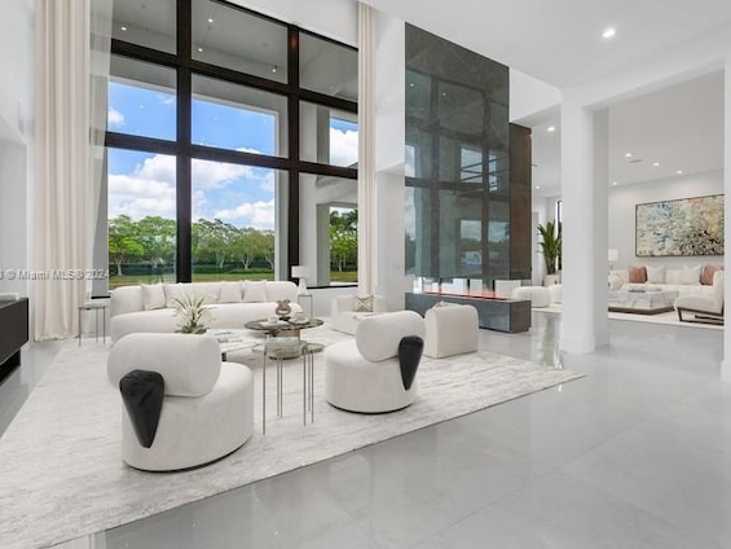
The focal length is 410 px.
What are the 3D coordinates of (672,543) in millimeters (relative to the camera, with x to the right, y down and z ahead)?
(1203, 1055, 1636)

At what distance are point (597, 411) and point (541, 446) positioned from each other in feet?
2.91

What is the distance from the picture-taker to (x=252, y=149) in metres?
8.07

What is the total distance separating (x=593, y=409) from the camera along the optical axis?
123 inches

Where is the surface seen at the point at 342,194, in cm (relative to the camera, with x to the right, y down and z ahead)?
(-53, -181, 930)

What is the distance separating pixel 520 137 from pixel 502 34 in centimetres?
298

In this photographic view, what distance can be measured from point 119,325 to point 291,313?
85.4 inches

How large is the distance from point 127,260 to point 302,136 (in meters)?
4.22

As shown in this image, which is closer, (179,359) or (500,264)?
(179,359)

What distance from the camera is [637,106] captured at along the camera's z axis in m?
6.24

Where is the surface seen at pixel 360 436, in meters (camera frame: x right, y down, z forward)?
(-0.03, 1.03, 2.59)

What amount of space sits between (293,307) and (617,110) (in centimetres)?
591

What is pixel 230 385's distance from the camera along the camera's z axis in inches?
93.6

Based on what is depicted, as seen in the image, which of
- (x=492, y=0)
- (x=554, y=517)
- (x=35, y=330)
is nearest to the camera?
(x=554, y=517)

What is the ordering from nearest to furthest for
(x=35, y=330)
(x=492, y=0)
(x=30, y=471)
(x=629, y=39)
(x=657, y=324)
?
1. (x=30, y=471)
2. (x=492, y=0)
3. (x=629, y=39)
4. (x=35, y=330)
5. (x=657, y=324)

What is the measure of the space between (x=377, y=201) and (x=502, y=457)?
7.63 meters

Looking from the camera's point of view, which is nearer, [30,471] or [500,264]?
[30,471]

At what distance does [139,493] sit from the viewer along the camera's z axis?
6.34 feet

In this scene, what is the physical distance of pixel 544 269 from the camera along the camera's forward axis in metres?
14.6

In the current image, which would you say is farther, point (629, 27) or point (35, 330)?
point (35, 330)

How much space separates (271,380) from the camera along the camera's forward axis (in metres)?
3.94

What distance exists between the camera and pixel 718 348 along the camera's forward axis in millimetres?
5175

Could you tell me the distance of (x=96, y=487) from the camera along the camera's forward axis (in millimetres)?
1990
